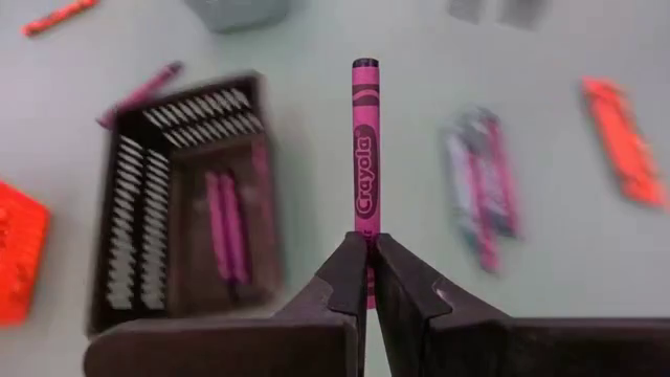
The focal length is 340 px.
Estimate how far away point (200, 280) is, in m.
0.237
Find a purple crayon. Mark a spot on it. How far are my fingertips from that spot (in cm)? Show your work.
Where the fingertips would meet: pixel (369, 251), depth ≈ 11.0 cm
Purple crayon: pixel (363, 157), depth ≈ 9.7 cm
Ahead = object depth - fingertip depth = 9.7 - 11.0 = -1.3 cm
Right of the fingertips ≈ -0.3 cm
Down from the fingertips ≈ -2.9 cm
Distance = sqrt(ahead^2 + right^2 + down^2) = sqrt((-1.3)^2 + (-0.3)^2 + (-2.9)^2) = 3.2 cm
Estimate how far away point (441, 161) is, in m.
0.247
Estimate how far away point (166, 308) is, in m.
0.225
